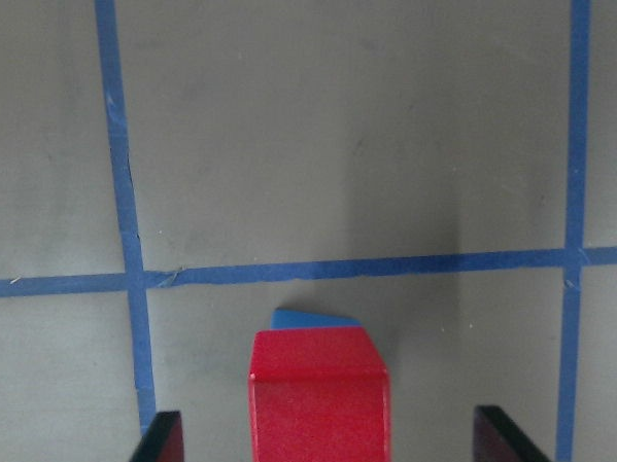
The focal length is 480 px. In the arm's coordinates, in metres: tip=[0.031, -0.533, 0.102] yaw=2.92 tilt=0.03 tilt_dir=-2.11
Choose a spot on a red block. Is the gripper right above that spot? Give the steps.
Red block: at (318, 381)
Spot straight below the gripper: (322, 408)
Offset right in the image ≈ -0.001 m
Offset up in the image ≈ 0.010 m
Image right, in the arm's axes = (cos(yaw), sin(yaw)) = (cos(2.92), sin(2.92)) = (-0.976, 0.220)
Image up, in the arm's axes = (-sin(yaw), cos(yaw)) = (-0.220, -0.976)
Move = offset right × image right + offset up × image up = -0.001 × (-0.976, 0.220) + 0.010 × (-0.220, -0.976) = (-0.001, -0.010) m
Target = tip + move = (0.031, -0.533) + (-0.001, -0.010) = (0.030, -0.543) m
Distance to move = √((-0.001)² + (-0.010)²) = 0.010 m
Lined up (within 0.02 m)? 0.010 < 0.02, so yes
